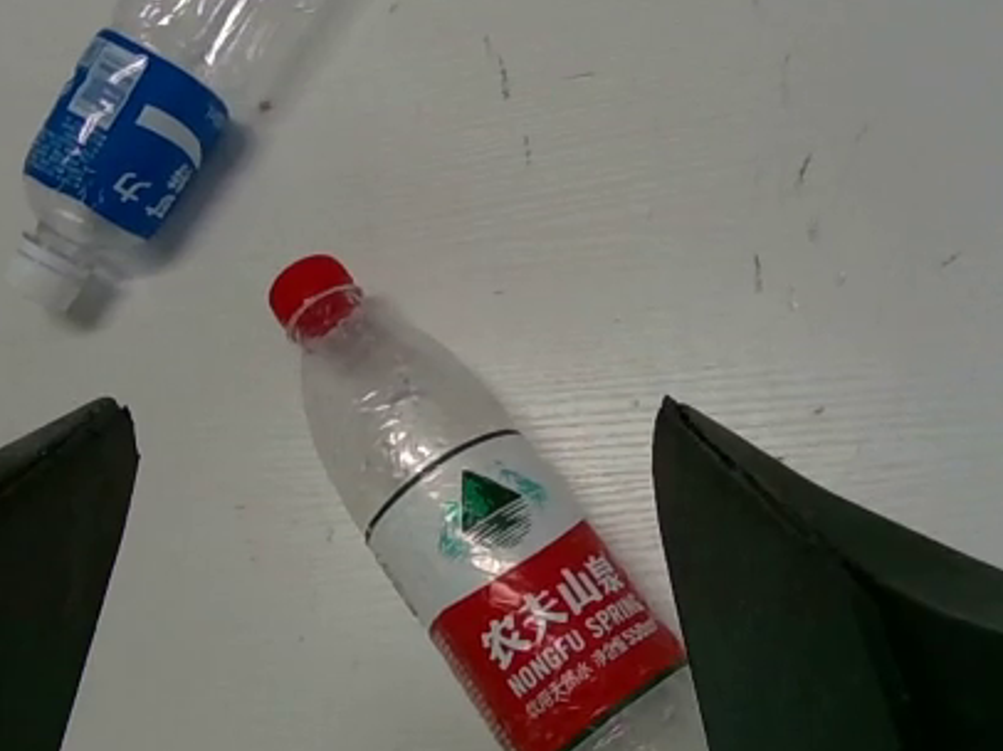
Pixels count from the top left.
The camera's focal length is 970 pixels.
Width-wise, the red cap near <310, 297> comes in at 3.2 cm.
